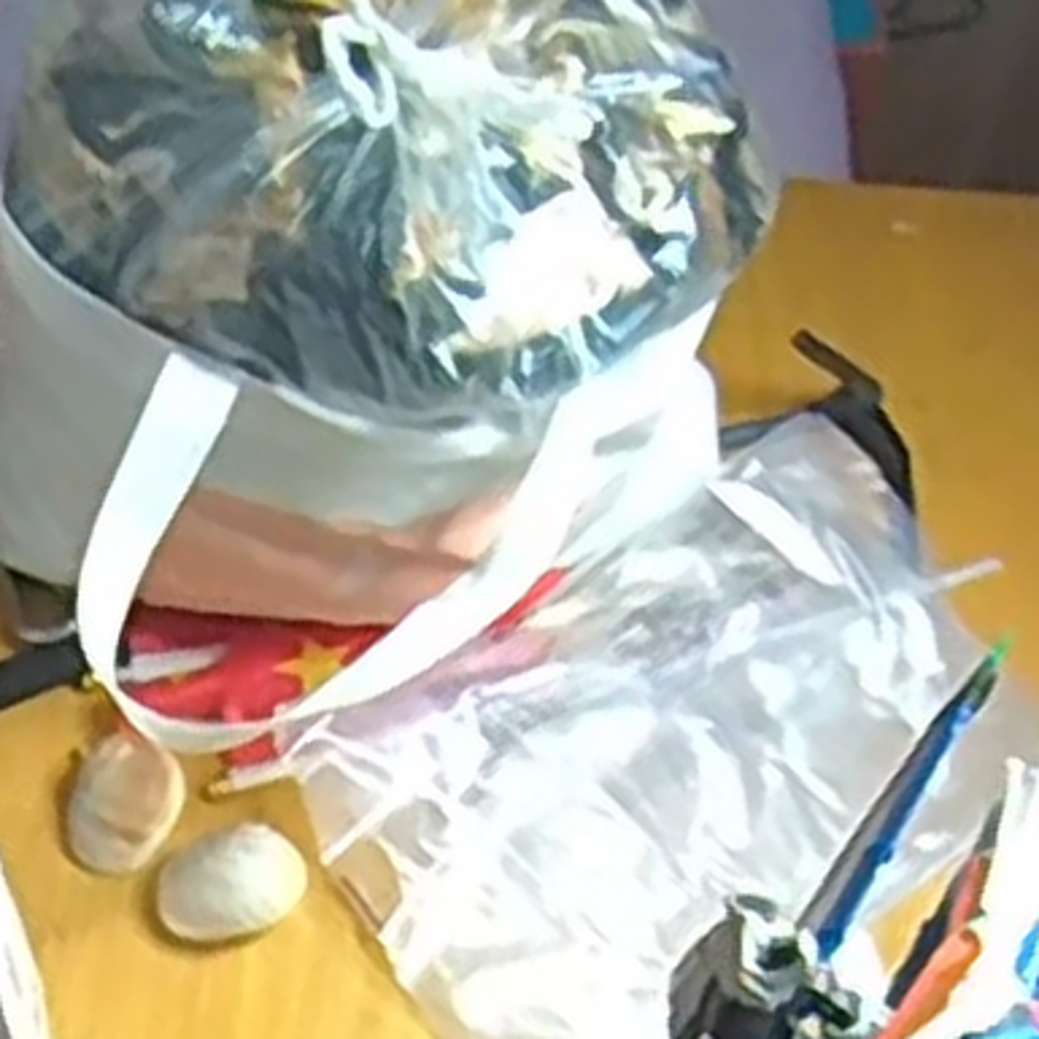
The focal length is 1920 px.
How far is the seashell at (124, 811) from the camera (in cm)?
72.8
